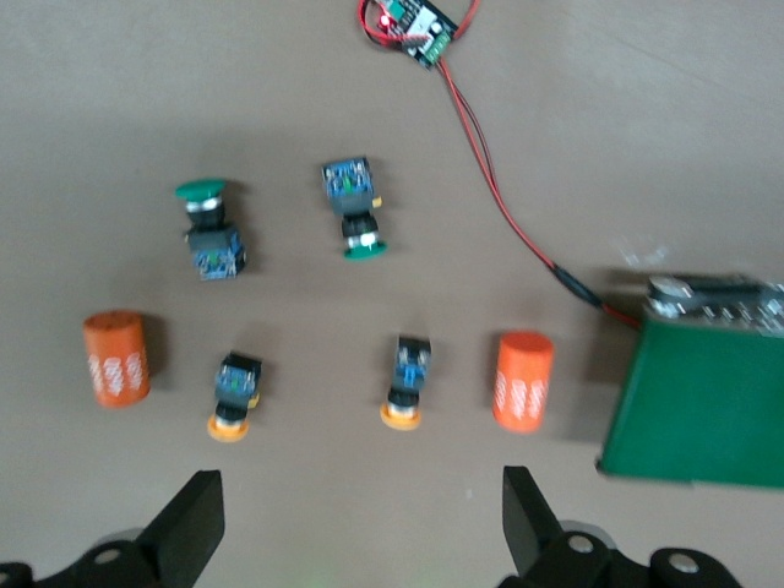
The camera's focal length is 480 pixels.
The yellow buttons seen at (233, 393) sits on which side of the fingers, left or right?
Compared with the jaws, the yellow buttons seen at (233, 393) is off to the left.
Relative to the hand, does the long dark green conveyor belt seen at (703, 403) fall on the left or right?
The long dark green conveyor belt seen at (703, 403) is positioned to the gripper's right.
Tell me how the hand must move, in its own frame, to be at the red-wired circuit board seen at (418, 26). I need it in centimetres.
In the end effector's own frame, reaching the red-wired circuit board seen at (418, 26) takes a move of 2.6 centimetres right, 24.2 centimetres up and 19.5 centimetres forward.
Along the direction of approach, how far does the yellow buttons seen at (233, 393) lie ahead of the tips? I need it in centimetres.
Along the gripper's pointing direction, the yellow buttons seen at (233, 393) lies ahead of the fingertips by 27.3 centimetres.
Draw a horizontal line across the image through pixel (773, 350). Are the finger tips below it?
Yes.
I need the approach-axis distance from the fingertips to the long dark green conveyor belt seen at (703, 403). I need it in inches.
Moving straight along its axis, the tool tip reaches the level of the long dark green conveyor belt seen at (703, 403) after 8.5 inches.
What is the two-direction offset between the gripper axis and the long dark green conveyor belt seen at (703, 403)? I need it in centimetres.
The in-plane displacement from the gripper axis to the long dark green conveyor belt seen at (703, 403) amounts to 26.0 centimetres right and 4.2 centimetres down.
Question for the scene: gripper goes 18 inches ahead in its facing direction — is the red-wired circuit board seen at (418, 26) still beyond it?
No.
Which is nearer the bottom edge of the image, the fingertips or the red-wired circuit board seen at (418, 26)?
The fingertips are closer to the bottom edge than the red-wired circuit board seen at (418, 26).
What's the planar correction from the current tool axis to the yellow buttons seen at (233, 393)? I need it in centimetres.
The sideways and vertical offset from the gripper's axis to the yellow buttons seen at (233, 393) is 14.2 centimetres left and 5.0 centimetres down.
